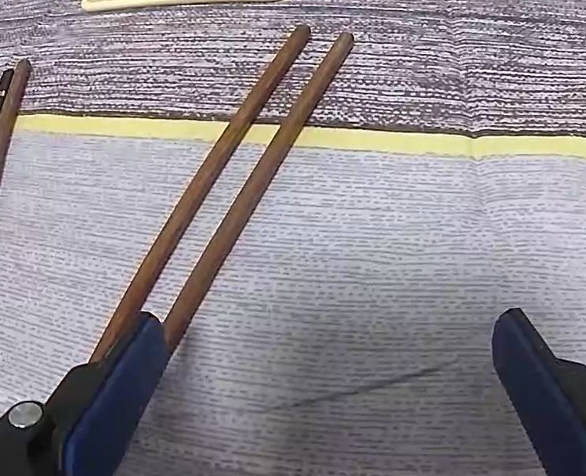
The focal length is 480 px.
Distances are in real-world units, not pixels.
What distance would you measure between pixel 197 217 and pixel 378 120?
78mm

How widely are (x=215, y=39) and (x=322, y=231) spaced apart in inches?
4.78

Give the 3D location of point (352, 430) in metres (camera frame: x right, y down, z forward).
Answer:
(0.015, 0.051, 0.120)

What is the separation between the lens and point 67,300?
149 mm

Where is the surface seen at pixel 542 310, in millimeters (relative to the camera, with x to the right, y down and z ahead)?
(75, 24, 131)

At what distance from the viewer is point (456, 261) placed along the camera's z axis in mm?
144

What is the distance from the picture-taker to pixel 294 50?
7.93 inches

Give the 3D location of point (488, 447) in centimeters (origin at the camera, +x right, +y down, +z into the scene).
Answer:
(5.0, 5.7, 11.2)

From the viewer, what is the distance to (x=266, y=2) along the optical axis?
0.231 meters

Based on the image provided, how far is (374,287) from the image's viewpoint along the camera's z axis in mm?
142

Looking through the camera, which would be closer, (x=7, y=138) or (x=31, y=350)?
(x=31, y=350)

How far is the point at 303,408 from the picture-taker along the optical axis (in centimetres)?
12.5

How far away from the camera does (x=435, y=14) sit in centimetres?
21.5

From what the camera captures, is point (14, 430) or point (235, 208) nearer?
point (14, 430)

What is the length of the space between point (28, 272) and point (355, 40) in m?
0.171

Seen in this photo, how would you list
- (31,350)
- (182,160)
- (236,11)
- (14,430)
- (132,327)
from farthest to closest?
(236,11) → (182,160) → (31,350) → (132,327) → (14,430)

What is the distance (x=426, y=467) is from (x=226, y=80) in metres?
0.168

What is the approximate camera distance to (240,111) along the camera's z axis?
183 millimetres

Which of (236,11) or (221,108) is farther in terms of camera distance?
(236,11)

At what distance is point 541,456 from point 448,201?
95mm

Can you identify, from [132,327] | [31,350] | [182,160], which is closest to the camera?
[132,327]

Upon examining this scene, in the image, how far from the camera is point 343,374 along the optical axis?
5.07 inches

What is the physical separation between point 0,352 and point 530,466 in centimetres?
16.6
